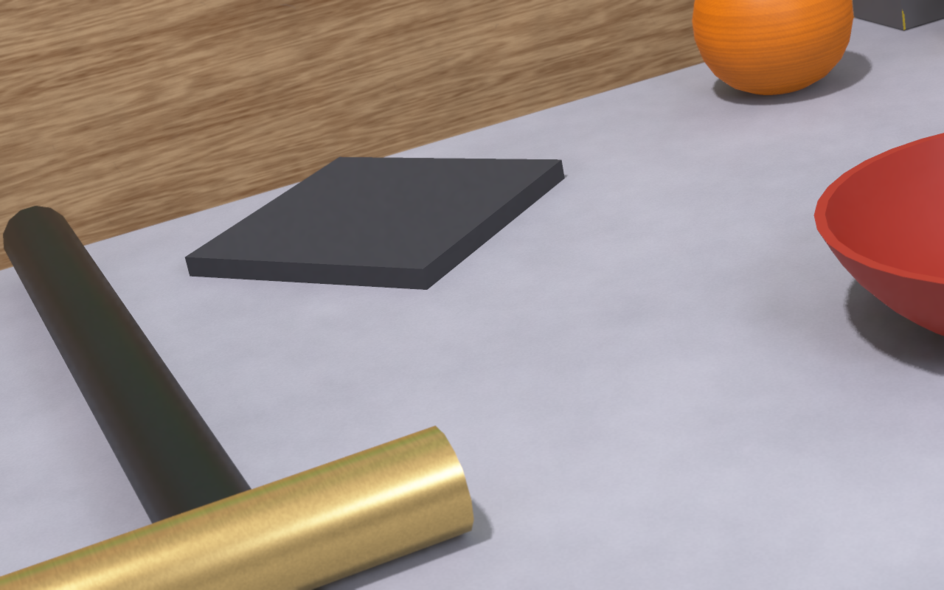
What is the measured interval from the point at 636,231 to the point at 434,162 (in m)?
0.110

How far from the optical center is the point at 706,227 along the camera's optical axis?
1.905 ft

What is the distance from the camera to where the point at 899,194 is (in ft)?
1.686

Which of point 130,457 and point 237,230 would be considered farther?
point 237,230

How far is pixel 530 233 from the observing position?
60.4 centimetres

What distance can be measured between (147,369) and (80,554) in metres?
0.102

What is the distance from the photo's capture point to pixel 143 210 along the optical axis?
1.038 metres

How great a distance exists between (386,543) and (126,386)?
4.24 inches

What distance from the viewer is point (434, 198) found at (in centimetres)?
63.2

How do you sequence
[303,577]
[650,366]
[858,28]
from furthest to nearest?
[858,28], [650,366], [303,577]

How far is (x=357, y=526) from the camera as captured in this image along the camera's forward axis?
40.4cm

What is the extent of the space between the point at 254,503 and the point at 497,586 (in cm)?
5.8

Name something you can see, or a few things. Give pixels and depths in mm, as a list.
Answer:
- tile (378, 221): 620 mm

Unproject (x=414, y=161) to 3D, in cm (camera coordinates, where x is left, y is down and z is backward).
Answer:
(2.2, -5.1, -67.6)

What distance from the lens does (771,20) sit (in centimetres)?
66.2

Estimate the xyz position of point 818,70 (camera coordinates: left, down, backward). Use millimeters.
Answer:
(-132, -86, -677)

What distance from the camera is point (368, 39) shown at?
3.476 feet

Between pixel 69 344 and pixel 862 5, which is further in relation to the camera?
pixel 862 5
